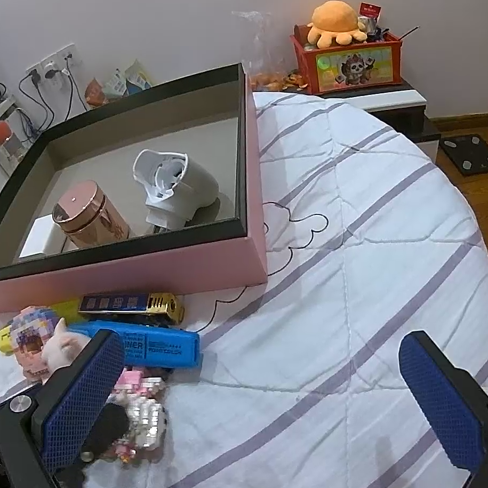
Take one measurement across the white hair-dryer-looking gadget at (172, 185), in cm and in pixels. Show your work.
True span ≈ 5.2 cm
Opposite edges: (146, 193), (211, 174)
Span in the image = √((211 - 146)² + (193 - 174)²) = 68 px
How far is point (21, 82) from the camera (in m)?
0.960
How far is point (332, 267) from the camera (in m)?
0.207
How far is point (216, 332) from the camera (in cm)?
19.6
